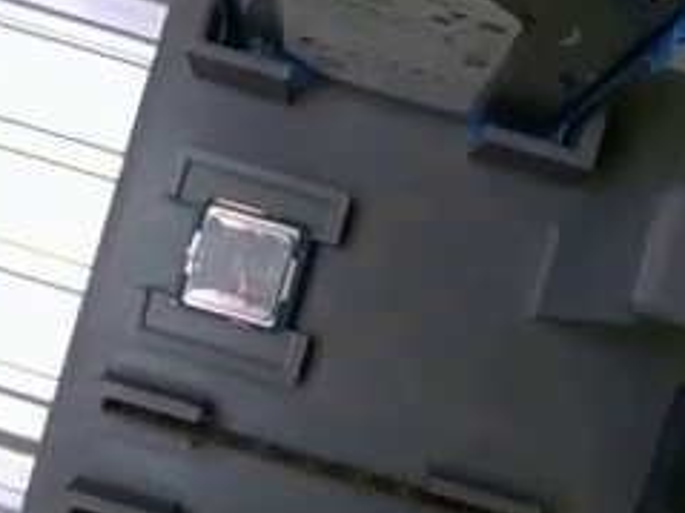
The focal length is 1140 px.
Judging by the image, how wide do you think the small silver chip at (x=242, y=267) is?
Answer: 3.4 cm
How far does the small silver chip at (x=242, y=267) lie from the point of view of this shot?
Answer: 35.8 cm
